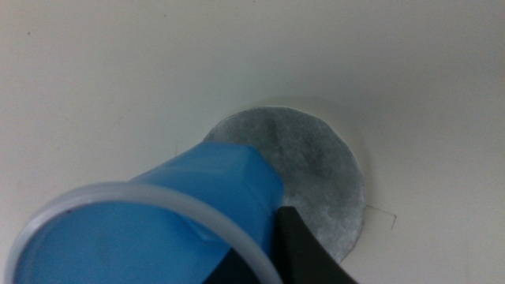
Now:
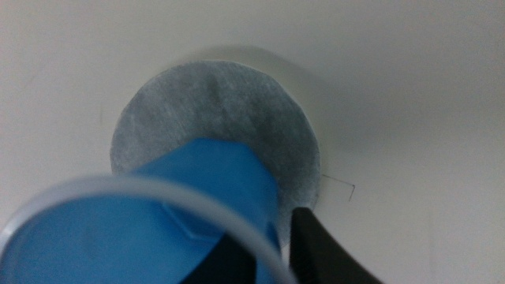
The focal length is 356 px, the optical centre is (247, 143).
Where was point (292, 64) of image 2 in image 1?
[340, 109]
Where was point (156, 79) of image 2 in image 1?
[224, 121]
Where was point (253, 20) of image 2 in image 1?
[307, 73]
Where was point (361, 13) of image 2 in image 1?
[400, 68]
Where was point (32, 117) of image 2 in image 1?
[121, 151]
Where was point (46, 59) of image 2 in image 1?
[135, 104]
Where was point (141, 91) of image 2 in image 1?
[211, 131]
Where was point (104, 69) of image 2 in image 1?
[181, 113]
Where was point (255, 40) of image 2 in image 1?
[308, 90]
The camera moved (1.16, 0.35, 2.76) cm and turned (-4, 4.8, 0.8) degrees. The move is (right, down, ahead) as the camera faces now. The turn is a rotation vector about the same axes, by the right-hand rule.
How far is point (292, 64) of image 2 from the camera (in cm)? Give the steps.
Same point in image 1: (340, 109)
Lens distortion: small
With the camera's turn undone = (340, 109) rotated by (4, -4.8, -0.8) degrees = (309, 83)
Shift in y = 83 − 64 = 19 px
Pixels from centre = 83 − 143 = -60 px
Depth = (focal length × move down − pixels from centre × move ahead) ÷ shift = (356 × 0.35 − (-60) × 2.76) ÷ 19 = (124.6 − (-165.6)) ÷ 19 = 290.2 ÷ 19 = 15.3 cm
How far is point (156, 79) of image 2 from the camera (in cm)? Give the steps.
Same point in image 1: (224, 121)
Lens distortion: small
With the camera's turn undone = (224, 121) rotated by (4, -4.8, -0.8) degrees = (193, 96)
Shift in x = 193 − 156 = 37 px
Pixels from centre = 193 − 247 = -54 px
Depth = (focal length × move right − pixels from centre × move ahead) ÷ shift = (356 × 1.16 − (-54) × 2.76) ÷ 37 = (412.96 − (-149.04)) ÷ 37 = 562 ÷ 37 = 15.2 cm
